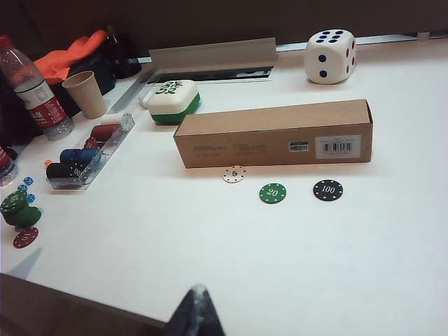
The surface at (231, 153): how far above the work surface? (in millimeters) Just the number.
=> 28
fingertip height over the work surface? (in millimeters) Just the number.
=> 245
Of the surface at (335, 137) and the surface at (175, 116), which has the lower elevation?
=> surface at (175, 116)
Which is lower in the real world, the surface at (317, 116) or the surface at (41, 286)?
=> surface at (41, 286)
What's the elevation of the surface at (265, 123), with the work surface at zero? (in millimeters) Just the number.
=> 67
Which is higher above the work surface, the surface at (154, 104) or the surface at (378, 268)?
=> surface at (154, 104)
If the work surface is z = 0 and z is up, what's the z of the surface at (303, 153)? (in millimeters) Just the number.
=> 22
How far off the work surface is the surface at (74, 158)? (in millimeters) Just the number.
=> 37
